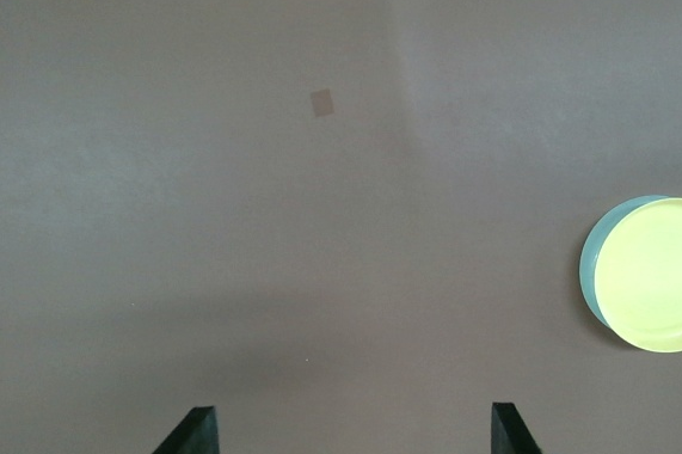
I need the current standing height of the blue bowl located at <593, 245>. roughly 1.2 inches
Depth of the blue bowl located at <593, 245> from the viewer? roughly 21.8 inches
